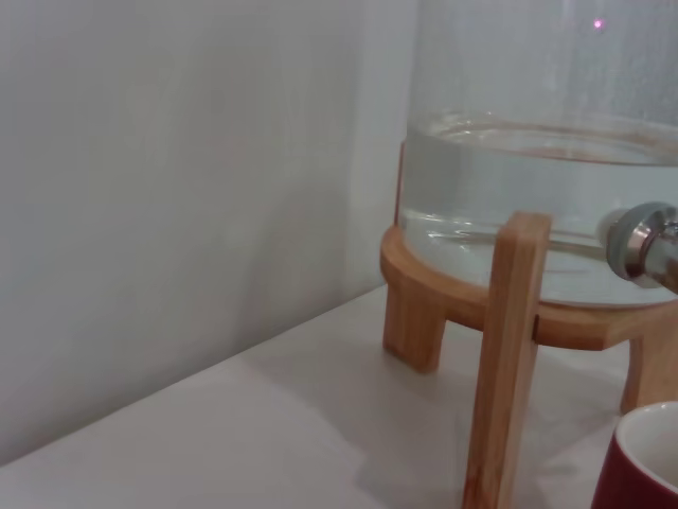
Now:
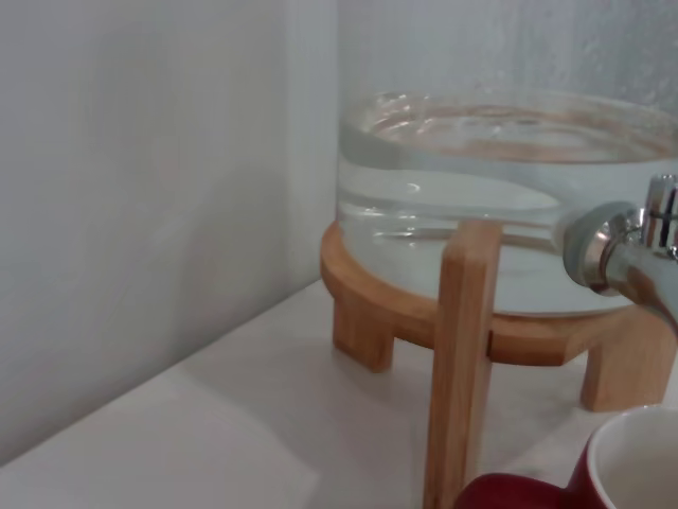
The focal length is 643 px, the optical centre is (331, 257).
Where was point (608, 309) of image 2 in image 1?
[648, 303]
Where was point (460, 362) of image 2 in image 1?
[508, 335]
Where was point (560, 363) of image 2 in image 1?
[602, 348]
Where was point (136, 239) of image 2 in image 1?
[212, 234]
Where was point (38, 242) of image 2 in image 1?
[131, 228]
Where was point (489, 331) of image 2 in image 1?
[536, 315]
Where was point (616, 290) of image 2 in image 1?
[656, 281]
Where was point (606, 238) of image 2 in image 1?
[645, 234]
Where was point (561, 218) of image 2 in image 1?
[606, 216]
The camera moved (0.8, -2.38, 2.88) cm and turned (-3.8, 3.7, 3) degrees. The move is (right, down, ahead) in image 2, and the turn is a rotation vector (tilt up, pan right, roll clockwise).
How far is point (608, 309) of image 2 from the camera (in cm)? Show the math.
Same point in image 1: (648, 303)
Lens distortion: small
Corrected for the turn = (648, 303) rotated by (3.8, -3.7, -3) degrees = (598, 245)
Parallax in y = 245 - 309 = -64 px
Pixels from centre = 245 - 257 = -12 px
Depth = (focal length × move down - pixels from centre × move ahead) / parallax = (643 × (-2.38) - (-12) × 2.88) / (-64) = (-1530.34 - (-34.56)) / (-64) = -1495.78 / (-64) = 23.4 cm
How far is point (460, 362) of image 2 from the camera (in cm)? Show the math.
Same point in image 1: (508, 335)
Lens distortion: small
Corrected for the turn = (508, 335) rotated by (3.8, -3.7, -3) degrees = (466, 283)
Parallax in y = 283 - 362 = -79 px
Pixels from centre = 283 - 257 = 26 px
Depth = (focal length × move down - pixels from centre × move ahead) / parallax = (643 × (-2.38) - 26 × 2.88) / (-79) = (-1530.34 - 74.88) / (-79) = -1605.22 / (-79) = 20.3 cm
